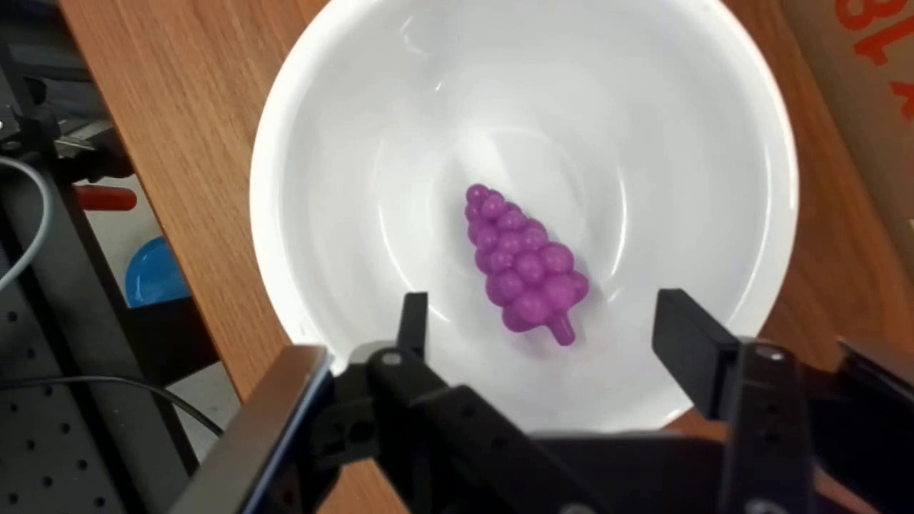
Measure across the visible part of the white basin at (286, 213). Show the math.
Real span ~ 20.5 cm
Opposite edges: (250, 216), (797, 216)
Span in the image = 797 - 250 = 547 px
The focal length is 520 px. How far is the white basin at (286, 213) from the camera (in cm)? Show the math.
Depth = focal length * real span / span in the image = 520 * 20.5 / 547 = 19.5 cm
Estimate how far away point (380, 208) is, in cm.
25.1
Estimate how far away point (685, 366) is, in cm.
15.0
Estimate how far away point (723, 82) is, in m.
0.203
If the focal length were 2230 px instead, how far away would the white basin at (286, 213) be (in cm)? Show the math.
Depth = focal length * real span / span in the image = 2230 * 20.5 / 547 = 83.6 cm
